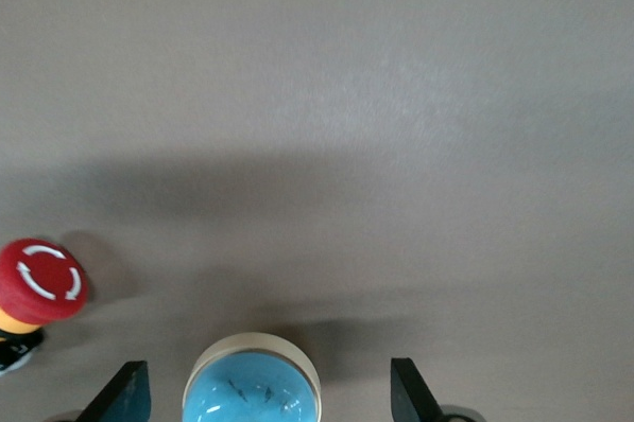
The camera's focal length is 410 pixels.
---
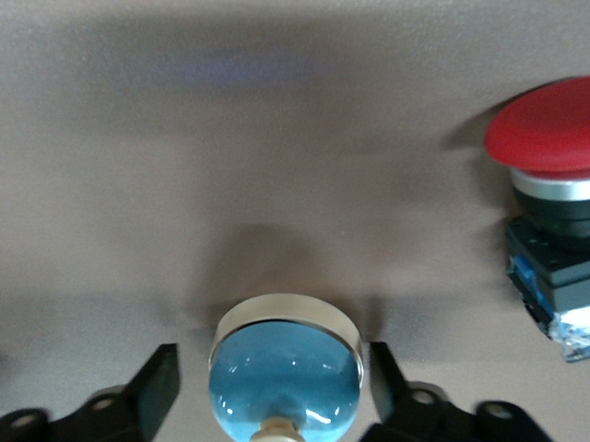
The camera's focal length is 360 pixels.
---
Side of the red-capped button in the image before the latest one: left.
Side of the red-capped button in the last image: right.
